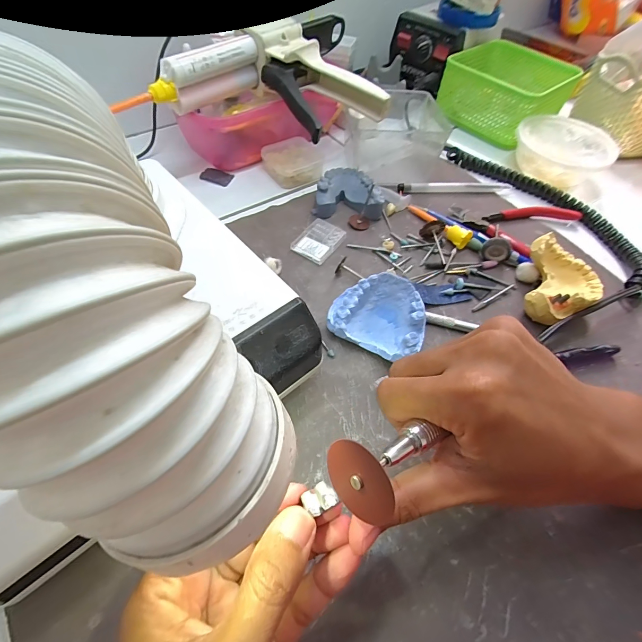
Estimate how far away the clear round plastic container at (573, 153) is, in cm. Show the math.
Endpoints: (515, 153), (619, 153)
Actual size ≈ 12.1 cm
Size in pixels = 619 - 515 = 104 px
Focal length ≈ 350 px
Distance from the camera = focal length · actual size / size in pixels = 350 · 12.1 / 104 = 40.7 cm
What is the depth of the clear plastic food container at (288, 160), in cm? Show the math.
Endpoints: (262, 163), (322, 163)
Actual size ≈ 6.6 cm
Size in pixels = 322 - 262 = 60 px
Distance from the camera = focal length · actual size / size in pixels = 350 · 6.6 / 60 = 38.5 cm
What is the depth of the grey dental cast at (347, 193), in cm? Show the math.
Endpoints: (314, 201), (385, 201)
Actual size ≈ 7.2 cm
Size in pixels = 385 - 314 = 71 px
Distance from the camera = focal length · actual size / size in pixels = 350 · 7.2 / 71 = 35.5 cm
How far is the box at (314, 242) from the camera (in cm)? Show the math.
Endpoints: (334, 225), (303, 257)
Actual size ≈ 4.1 cm
Size in pixels = √((334 - 303)² + (257 - 225)²) = 45 px
Distance from the camera = focal length · actual size / size in pixels = 350 · 4.1 / 45 = 31.9 cm
